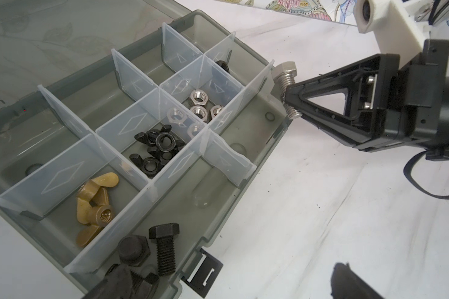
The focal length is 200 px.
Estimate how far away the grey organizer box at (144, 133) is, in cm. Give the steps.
True size ≈ 29.5 cm
Opposite edges: (38, 248), (235, 37)
Size in the image = √((235 - 38)² + (248 - 37)²) = 289 px
Depth = focal length × true size / size in the image = 200 × 29.5 / 289 = 20.4 cm
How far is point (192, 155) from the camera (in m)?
0.218
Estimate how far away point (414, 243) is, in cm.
28.7
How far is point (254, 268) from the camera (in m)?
0.215
